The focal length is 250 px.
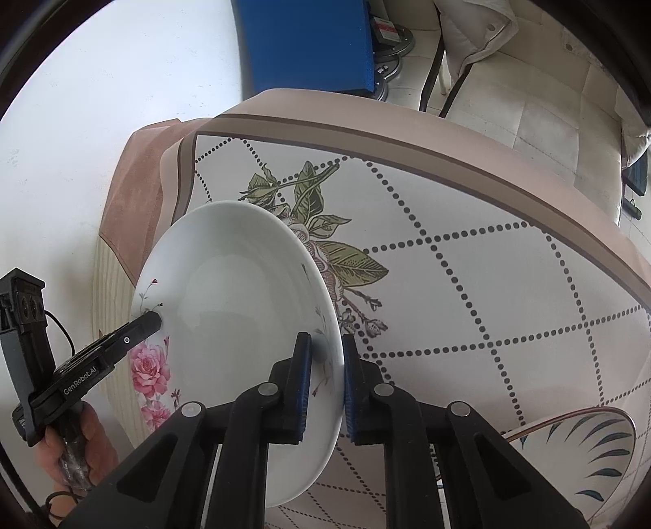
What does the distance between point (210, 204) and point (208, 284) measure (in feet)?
0.191

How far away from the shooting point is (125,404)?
0.358 metres

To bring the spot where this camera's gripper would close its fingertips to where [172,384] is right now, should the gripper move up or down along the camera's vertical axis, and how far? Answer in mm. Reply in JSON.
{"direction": "down", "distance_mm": 57}

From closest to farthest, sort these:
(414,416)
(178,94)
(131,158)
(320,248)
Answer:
(414,416) → (320,248) → (131,158) → (178,94)

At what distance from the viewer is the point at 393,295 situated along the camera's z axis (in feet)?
0.410

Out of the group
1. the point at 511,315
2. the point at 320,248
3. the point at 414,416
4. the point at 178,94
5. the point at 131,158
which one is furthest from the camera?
the point at 178,94

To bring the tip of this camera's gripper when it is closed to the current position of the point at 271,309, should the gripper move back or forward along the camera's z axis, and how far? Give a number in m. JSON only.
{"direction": "forward", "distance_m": 0.019}

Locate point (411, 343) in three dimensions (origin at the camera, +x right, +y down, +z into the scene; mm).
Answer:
(45, 34, 121)

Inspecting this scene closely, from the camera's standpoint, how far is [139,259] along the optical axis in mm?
260

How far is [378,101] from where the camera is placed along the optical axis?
12.5 cm

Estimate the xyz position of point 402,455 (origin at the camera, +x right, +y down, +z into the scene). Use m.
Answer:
(0.020, 0.045, 0.049)

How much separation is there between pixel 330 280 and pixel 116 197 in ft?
1.432

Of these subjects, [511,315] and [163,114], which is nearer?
[511,315]

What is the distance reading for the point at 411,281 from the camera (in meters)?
0.121

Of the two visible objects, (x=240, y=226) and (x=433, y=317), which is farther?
(x=240, y=226)

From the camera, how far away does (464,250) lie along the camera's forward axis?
108 millimetres

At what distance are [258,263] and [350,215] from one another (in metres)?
0.062

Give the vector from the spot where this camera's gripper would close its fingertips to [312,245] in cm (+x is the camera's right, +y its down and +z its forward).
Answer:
(-0.7, -5.4, 1.6)

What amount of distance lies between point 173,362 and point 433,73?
647mm

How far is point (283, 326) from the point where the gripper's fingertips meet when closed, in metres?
0.030

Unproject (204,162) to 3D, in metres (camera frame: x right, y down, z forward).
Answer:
(-0.105, -0.101, 0.188)

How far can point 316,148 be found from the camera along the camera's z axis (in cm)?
14.4

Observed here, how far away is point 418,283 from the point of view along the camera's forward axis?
0.392 ft

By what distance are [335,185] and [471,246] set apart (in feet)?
0.268

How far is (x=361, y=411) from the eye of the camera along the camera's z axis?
2.81 inches

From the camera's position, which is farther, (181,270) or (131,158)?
(131,158)

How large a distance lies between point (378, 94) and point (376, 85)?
0.087 ft
